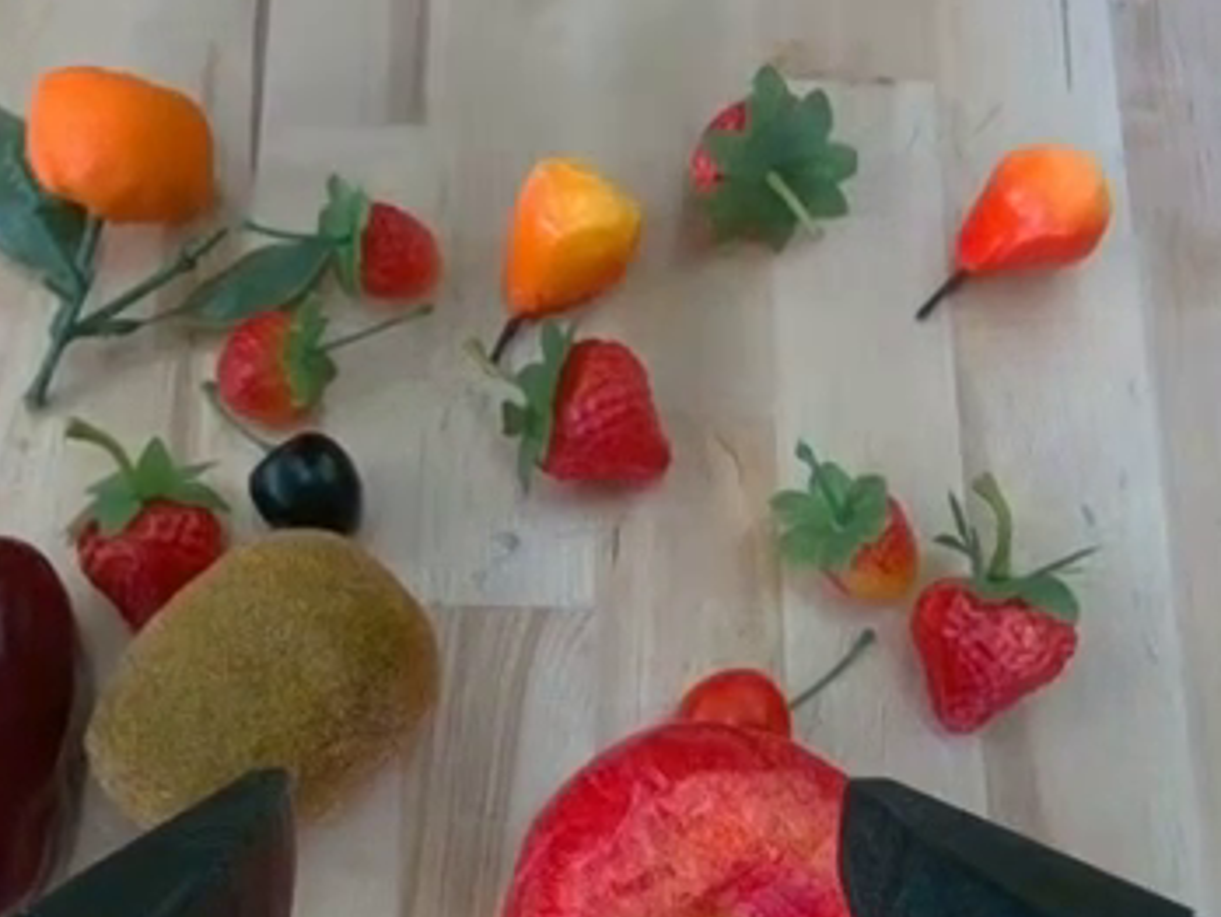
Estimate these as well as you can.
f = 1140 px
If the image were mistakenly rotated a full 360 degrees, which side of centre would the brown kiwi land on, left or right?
Left
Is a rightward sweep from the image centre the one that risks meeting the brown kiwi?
No
